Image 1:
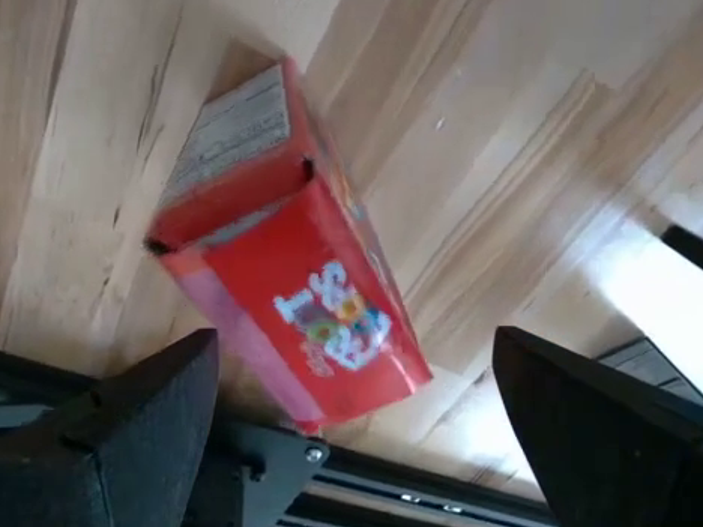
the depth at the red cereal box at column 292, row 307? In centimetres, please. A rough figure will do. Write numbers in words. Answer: ten centimetres
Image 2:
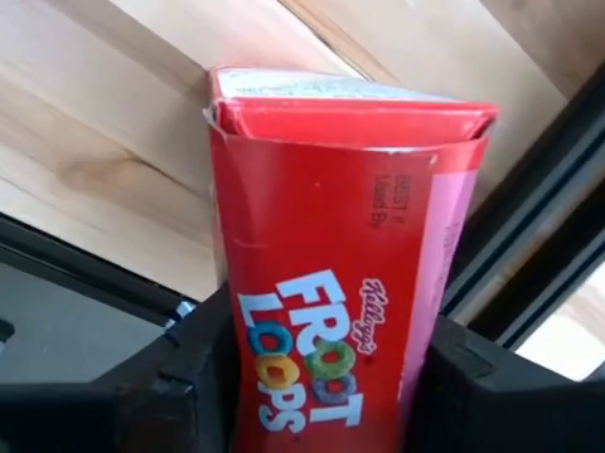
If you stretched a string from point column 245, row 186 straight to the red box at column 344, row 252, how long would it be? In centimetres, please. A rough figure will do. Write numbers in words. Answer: two centimetres
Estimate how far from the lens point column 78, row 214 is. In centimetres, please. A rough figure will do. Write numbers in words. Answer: seventeen centimetres
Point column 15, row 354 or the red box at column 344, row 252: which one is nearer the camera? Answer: the red box at column 344, row 252
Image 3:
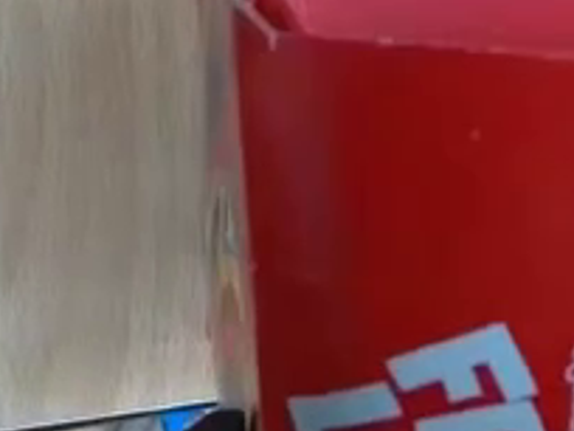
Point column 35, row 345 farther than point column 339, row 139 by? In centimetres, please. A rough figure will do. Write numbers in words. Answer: twelve centimetres
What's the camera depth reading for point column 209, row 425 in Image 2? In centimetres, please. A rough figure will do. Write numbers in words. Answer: seven centimetres
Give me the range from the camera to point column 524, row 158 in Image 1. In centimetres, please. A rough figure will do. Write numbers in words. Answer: twenty-four centimetres
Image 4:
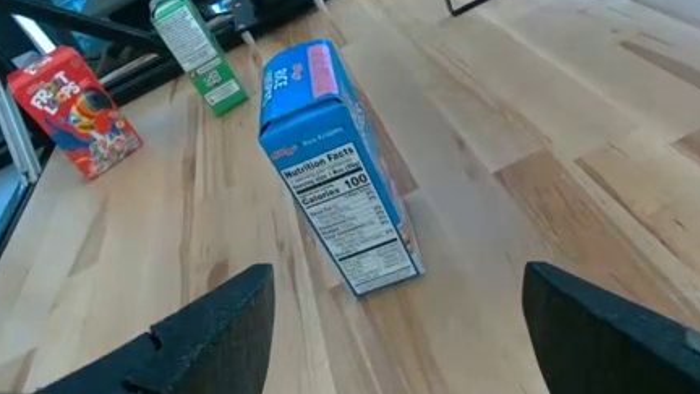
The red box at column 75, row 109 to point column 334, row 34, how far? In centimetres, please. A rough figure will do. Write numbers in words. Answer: thirty centimetres
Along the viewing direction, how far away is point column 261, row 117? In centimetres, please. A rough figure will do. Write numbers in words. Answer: twenty-four centimetres
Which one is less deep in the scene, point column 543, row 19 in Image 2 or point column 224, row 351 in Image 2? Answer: point column 224, row 351 in Image 2
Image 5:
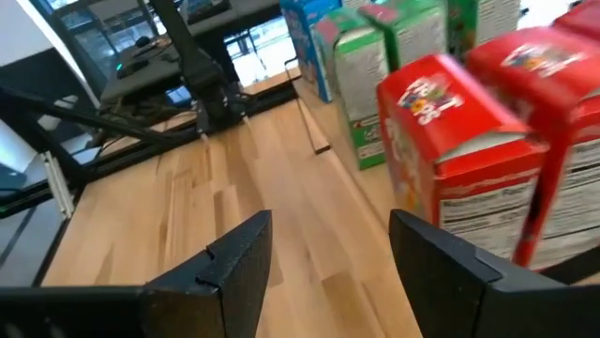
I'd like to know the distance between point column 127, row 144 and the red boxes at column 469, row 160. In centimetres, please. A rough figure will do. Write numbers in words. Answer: eighty-eight centimetres
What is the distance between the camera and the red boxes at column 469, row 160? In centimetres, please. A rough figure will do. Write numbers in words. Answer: eleven centimetres
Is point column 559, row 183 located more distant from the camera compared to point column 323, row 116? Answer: no
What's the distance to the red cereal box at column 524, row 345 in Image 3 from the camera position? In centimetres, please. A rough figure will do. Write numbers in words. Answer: six centimetres
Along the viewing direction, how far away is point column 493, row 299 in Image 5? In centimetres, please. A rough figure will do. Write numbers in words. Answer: five centimetres
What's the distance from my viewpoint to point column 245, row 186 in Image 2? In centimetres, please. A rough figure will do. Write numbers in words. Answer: six centimetres
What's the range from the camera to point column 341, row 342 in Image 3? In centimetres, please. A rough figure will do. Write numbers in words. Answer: seven centimetres
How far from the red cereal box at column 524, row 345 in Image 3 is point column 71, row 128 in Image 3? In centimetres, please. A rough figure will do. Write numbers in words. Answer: twelve centimetres
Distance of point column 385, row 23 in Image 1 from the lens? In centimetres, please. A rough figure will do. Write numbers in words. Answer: twenty centimetres
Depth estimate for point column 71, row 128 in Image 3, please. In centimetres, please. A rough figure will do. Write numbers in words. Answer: seventeen centimetres
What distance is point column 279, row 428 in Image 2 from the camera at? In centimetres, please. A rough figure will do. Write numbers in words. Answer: eight centimetres
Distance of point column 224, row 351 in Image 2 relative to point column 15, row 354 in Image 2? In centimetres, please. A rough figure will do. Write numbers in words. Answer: one hundred twenty-two centimetres
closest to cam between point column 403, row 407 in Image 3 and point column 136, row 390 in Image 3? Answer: point column 403, row 407 in Image 3
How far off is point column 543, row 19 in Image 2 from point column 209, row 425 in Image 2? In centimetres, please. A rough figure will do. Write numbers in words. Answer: twenty-one centimetres
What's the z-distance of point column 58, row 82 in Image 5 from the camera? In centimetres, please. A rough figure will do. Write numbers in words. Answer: three hundred eight centimetres
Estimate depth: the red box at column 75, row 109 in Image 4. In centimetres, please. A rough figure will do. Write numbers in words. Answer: fifty-five centimetres
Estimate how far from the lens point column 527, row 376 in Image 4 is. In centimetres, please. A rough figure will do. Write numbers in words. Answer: twenty-three centimetres
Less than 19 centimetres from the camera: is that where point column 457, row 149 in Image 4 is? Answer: no
